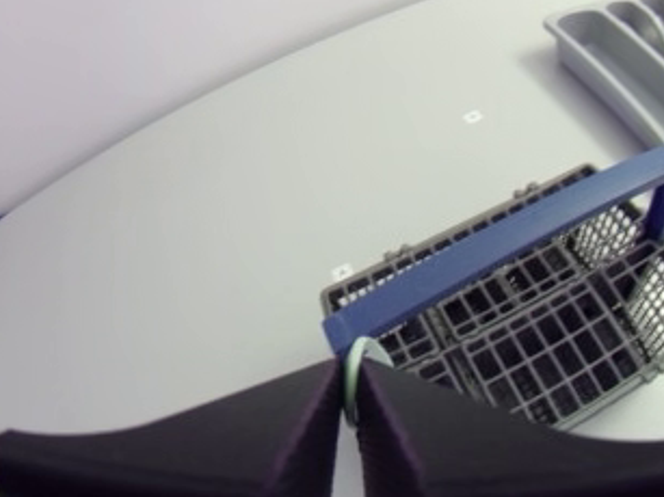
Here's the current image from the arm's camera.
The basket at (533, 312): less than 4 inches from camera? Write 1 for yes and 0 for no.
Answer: 0
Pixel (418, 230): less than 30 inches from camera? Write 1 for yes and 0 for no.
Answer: 1
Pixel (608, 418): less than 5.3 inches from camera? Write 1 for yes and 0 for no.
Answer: 0
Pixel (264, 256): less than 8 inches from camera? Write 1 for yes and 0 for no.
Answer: 0
